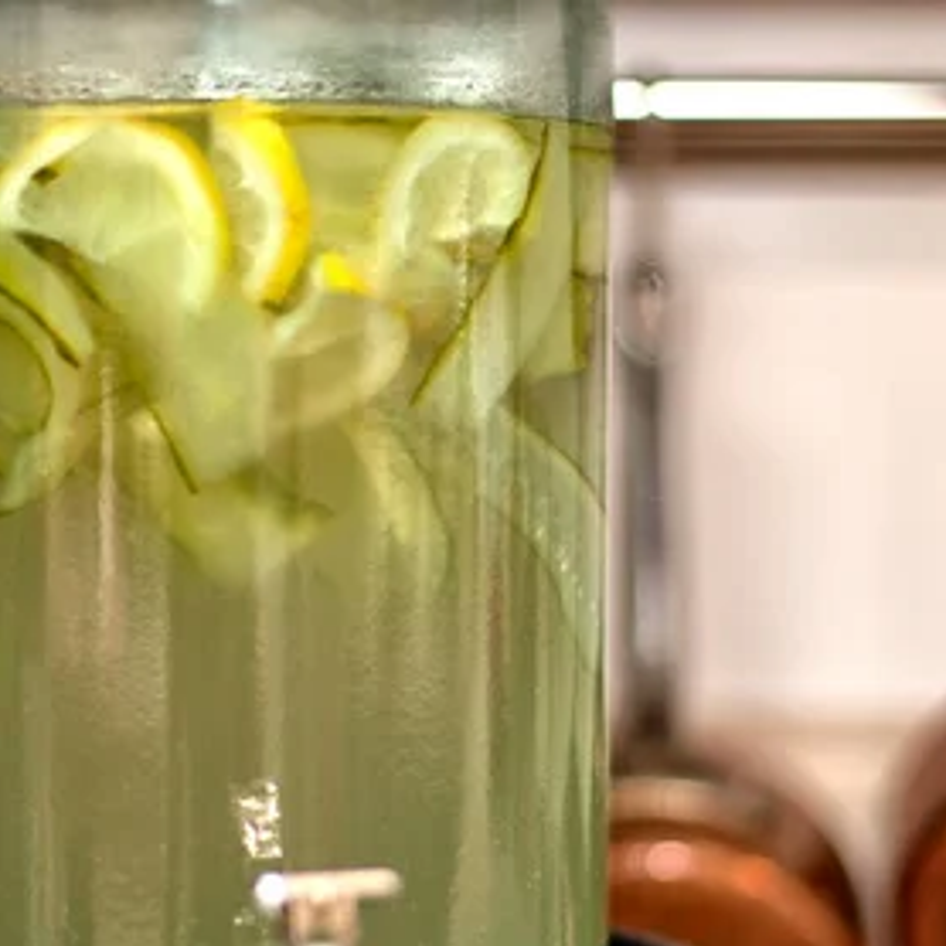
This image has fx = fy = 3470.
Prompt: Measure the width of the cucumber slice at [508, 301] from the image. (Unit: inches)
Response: A gripper closing on the cucumber slice at [508, 301] needs an opening of about 0.9 inches.

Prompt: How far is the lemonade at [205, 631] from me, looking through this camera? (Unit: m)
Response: The lemonade at [205, 631] appears at a camera distance of 0.838 meters.

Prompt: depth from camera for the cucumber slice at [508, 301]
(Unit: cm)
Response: The cucumber slice at [508, 301] is at a depth of 86.9 centimeters.

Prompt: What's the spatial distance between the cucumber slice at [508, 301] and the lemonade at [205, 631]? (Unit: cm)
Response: The direct distance between the cucumber slice at [508, 301] and the lemonade at [205, 631] works out to 11.4 centimeters.

